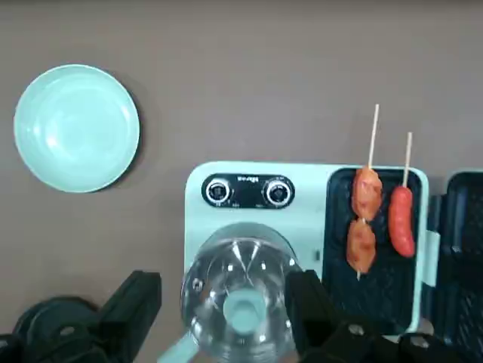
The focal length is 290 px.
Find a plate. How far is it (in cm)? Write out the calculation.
Location: (76, 121)
Opposite edges: (76, 64), (76, 192)
Size in pixels = 192 − 64 = 128 px
True size ≈ 20.4 cm
Depth = focal length × true size / size in pixels = 290 × 20.4 / 128 = 46.2 cm
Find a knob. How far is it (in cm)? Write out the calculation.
Location: (219, 187)
Opposite edges: (217, 178), (217, 203)
Size in pixels = 203 − 178 = 25 px
True size ≈ 3.5 cm
Depth = focal length × true size / size in pixels = 290 × 3.5 / 25 = 40.6 cm
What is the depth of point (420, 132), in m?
0.474
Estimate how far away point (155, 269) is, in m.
0.497
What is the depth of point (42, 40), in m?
0.476
